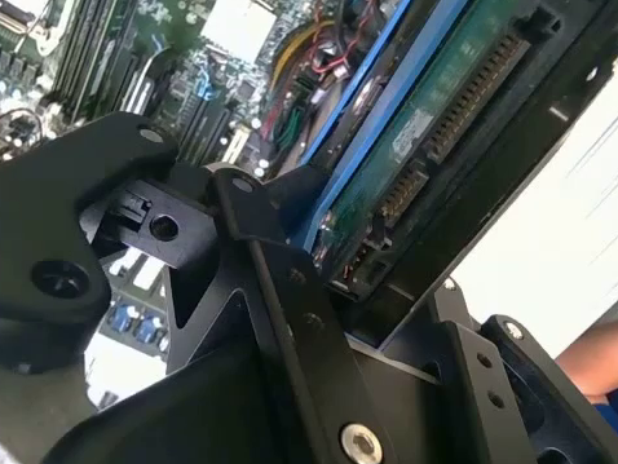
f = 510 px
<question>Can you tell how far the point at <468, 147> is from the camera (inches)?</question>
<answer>Its depth is about 3.9 inches.</answer>
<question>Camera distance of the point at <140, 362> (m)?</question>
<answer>About 0.360 metres.</answer>
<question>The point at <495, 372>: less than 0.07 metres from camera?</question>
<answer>No</answer>
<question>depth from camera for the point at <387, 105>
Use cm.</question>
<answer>About 11.9 centimetres.</answer>
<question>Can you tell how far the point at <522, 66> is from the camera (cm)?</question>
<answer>Its depth is about 9.2 centimetres.</answer>
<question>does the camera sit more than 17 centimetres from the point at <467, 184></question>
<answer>No</answer>
